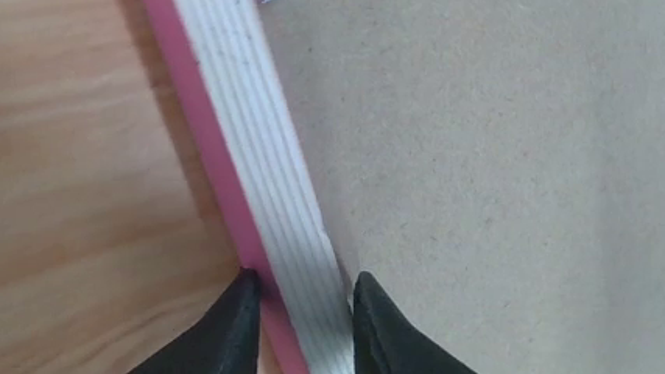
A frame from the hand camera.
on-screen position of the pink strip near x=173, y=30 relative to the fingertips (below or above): above
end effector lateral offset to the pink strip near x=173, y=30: 2.5 cm to the left
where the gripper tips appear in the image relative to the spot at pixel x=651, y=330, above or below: above
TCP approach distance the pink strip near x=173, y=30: 2.3 cm
